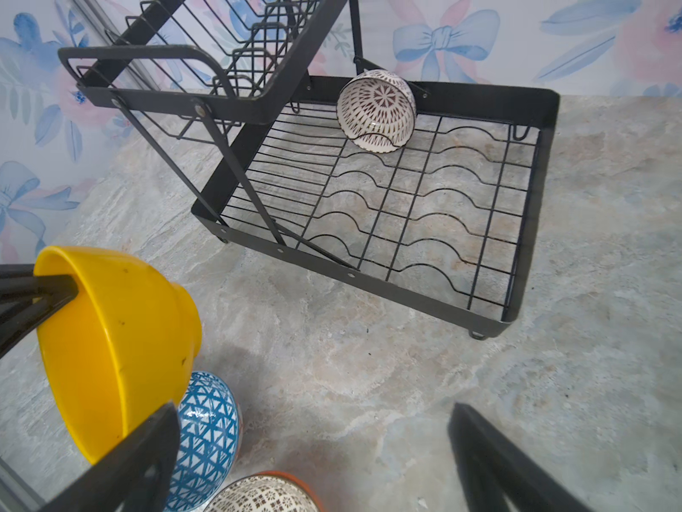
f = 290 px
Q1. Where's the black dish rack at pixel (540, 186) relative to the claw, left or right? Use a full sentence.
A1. In this image, the black dish rack at pixel (540, 186) sits on the gripper's right.

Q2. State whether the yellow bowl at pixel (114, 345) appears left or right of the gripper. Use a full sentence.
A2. With the gripper as reference, the yellow bowl at pixel (114, 345) sits to the left.

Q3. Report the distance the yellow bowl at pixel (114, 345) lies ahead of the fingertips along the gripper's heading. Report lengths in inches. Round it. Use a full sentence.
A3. For the fingertips to be even with the yellow bowl at pixel (114, 345), the arm must advance 1 in.

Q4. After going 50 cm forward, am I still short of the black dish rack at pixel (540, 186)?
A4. nope

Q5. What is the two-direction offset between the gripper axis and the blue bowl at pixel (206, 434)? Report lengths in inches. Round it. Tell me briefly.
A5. You'd move 4 in to the left and 7 in down.

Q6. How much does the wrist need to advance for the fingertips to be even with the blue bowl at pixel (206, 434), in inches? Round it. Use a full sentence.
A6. The remaining forward travel before the fingers are even with the blue bowl at pixel (206, 434) is 4 in.

